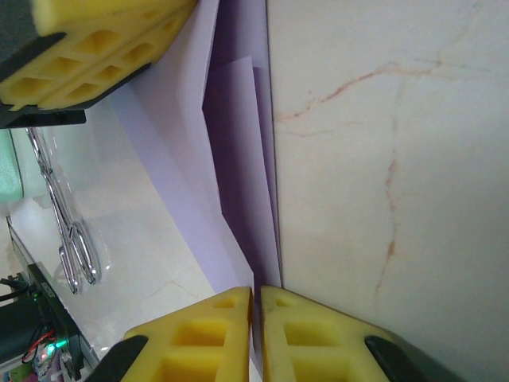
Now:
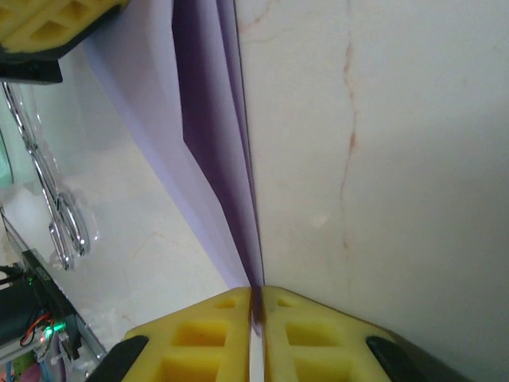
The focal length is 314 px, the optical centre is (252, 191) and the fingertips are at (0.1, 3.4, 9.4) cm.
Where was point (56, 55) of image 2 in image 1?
[84, 106]
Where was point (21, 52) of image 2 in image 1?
[54, 108]
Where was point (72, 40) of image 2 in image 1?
[102, 94]
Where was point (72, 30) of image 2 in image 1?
[103, 87]
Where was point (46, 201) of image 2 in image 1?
[58, 224]
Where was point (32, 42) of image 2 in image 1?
[65, 100]
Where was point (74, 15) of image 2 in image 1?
[107, 76]
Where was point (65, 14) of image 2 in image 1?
[99, 76]
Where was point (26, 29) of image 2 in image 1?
[63, 91]
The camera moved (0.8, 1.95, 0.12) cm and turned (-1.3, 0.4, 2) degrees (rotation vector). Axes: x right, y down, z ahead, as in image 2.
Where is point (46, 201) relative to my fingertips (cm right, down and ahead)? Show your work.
Match in image 1: (58, 224)
Lens distortion: small
Without the rotation = (58, 224) rotated by (1.3, -0.4, -2) degrees = (57, 224)
Disparity in y = 224 - 201 = 23 px
Pixels from centre = 224 - 191 = 33 px
Depth = (focal length * move down - pixels from centre * move ahead) / disparity = (314 * 1.95 - 33 * 0.12) / 23 = (612.3 - 3.96) / 23 = 608.34 / 23 = 26.4 cm
Right of the camera: about -17.6 cm
Down from the camera: about 0.9 cm
Offset = (right, down, depth) - fingertips = (-17.6, 0.9, 26.4) - (0.1, 3.4, 9.4) = (-17.7, -2.5, 17.0) cm
Between the fingers? no
